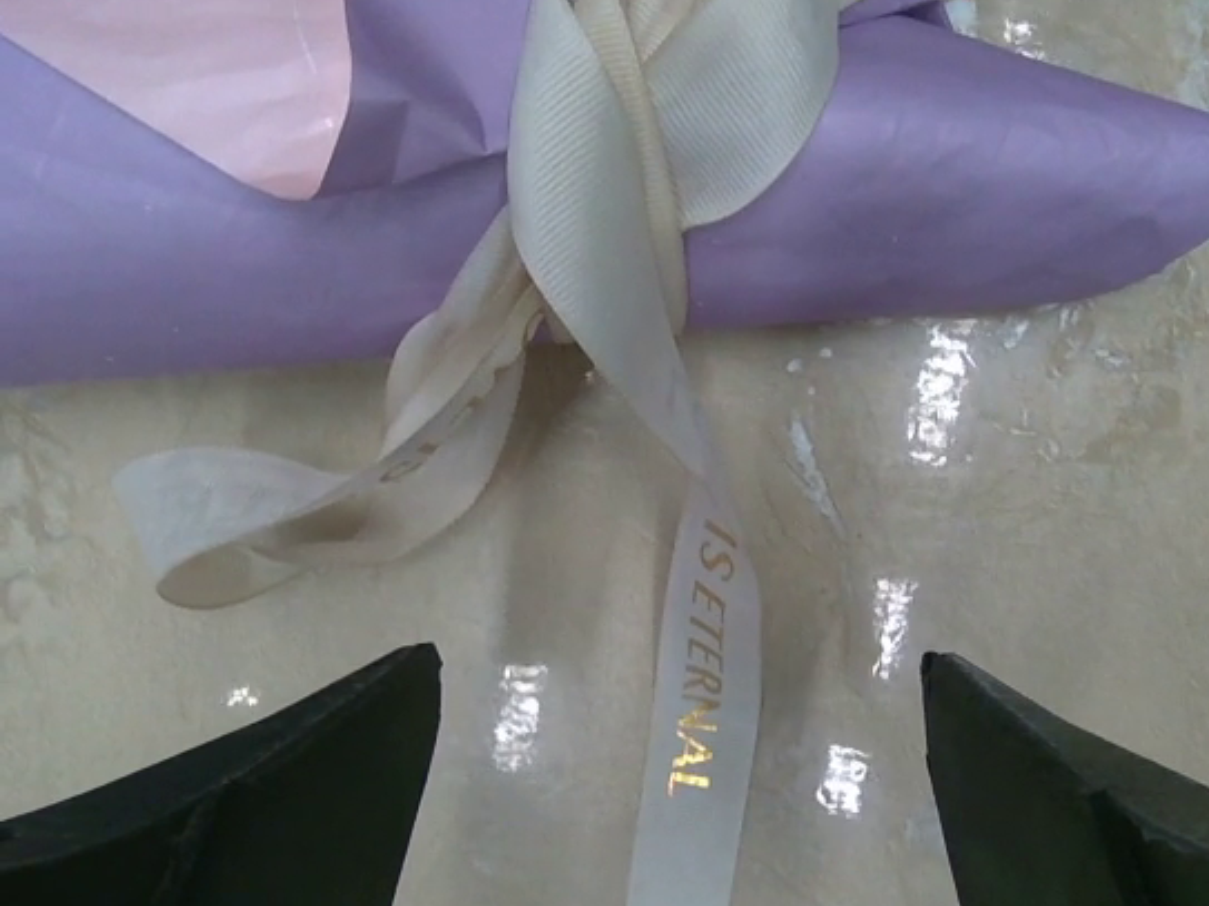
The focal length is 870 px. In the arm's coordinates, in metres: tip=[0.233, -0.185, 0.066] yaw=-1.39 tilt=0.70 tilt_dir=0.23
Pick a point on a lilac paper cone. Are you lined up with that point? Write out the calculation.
Lilac paper cone: pixel (971, 174)
Where the gripper would land if it went straight down: (697, 598)
Gap right in the image: about 0.047 m
Gap up in the image: about 0.083 m
Image right, in the arm's axes = (cos(yaw), sin(yaw)) = (cos(-1.39), sin(-1.39)) = (0.180, -0.984)
Image up, in the arm's axes = (-sin(yaw), cos(yaw)) = (0.984, 0.180)
Move = gap right * image right + gap up * image up = 0.047 * (0.180, -0.984) + 0.083 * (0.984, 0.180) = (0.090, -0.031) m
New position = tip + move = (0.233, -0.185) + (0.090, -0.031) = (0.323, -0.216) m
Distance to move = sqrt(0.090^2 + (-0.031)^2) = 0.095 m
Lined up (within 0.02 m)? 0.095 >= 0.02, so no
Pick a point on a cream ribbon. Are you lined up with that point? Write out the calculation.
Cream ribbon: pixel (664, 96)
Where the gripper would land if it went straight down: (697, 598)
Gap right in the image: about -0.002 m
Gap up in the image: about 0.090 m
Image right, in the arm's axes = (cos(yaw), sin(yaw)) = (cos(-1.39), sin(-1.39)) = (0.180, -0.984)
Image up, in the arm's axes = (-sin(yaw), cos(yaw)) = (0.984, 0.180)
Move = gap right * image right + gap up * image up = -0.002 * (0.180, -0.984) + 0.090 * (0.984, 0.180) = (0.088, 0.018) m
New position = tip + move = (0.233, -0.185) + (0.088, 0.018) = (0.321, -0.167) m
Distance to move = sqrt(0.088^2 + 0.018^2) = 0.090 m
Lined up (within 0.02 m)? 0.090 >= 0.02, so no
